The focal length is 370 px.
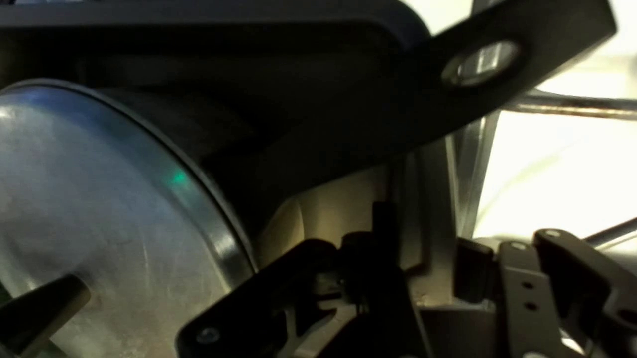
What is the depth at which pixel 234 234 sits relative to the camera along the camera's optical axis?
4.62 inches

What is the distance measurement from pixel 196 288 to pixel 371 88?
0.086 meters

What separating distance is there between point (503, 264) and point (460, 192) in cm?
8.2

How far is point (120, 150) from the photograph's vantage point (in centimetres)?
10.8

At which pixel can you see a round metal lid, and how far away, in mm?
(115, 190), 113 mm

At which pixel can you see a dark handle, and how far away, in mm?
[377,115], 92 mm

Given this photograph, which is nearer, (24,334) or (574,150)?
(24,334)

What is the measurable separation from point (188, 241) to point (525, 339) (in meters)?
0.092

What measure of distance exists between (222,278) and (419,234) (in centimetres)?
6.6

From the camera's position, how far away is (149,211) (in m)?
0.113

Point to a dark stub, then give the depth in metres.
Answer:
(44,313), 0.130 metres

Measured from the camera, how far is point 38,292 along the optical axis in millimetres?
134

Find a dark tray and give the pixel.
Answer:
(249, 14)

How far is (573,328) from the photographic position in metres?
0.102

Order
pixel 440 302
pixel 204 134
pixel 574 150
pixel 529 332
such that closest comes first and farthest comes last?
pixel 529 332 < pixel 440 302 < pixel 204 134 < pixel 574 150

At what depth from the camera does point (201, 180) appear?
0.373ft

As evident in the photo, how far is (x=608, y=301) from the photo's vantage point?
0.314 ft

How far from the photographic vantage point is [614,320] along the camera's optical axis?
9.1 centimetres

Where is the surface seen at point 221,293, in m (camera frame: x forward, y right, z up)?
(0.120, -0.033, -0.036)

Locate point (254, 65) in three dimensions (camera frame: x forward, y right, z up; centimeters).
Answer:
(15.0, -2.8, 4.8)
